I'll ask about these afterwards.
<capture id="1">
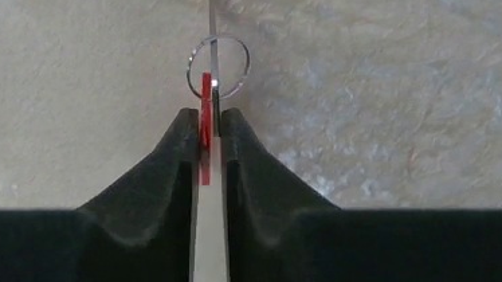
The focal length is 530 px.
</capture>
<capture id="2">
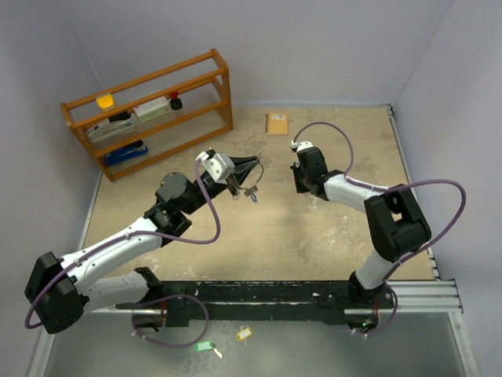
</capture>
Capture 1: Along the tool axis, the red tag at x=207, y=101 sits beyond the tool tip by 0.4 inches.
